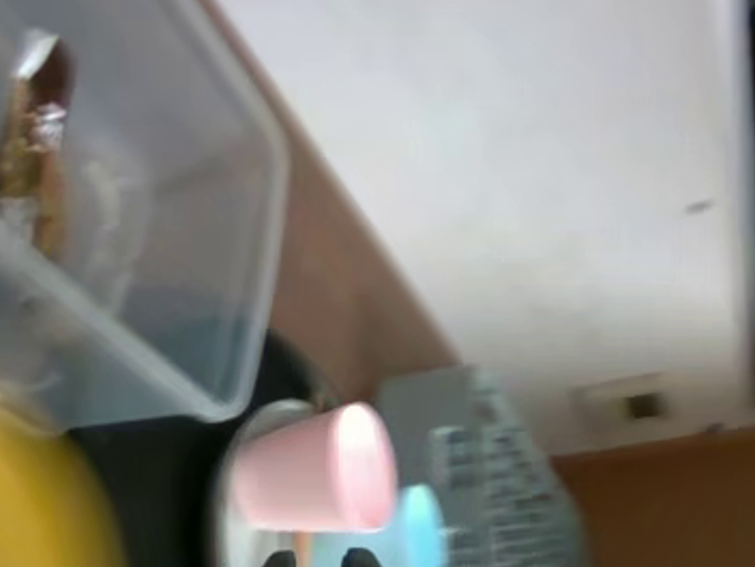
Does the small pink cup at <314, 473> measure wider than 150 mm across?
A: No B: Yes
A: No
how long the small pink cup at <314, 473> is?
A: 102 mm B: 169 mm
A: 102 mm
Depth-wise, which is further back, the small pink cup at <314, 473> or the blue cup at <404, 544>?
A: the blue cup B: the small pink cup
A: the blue cup
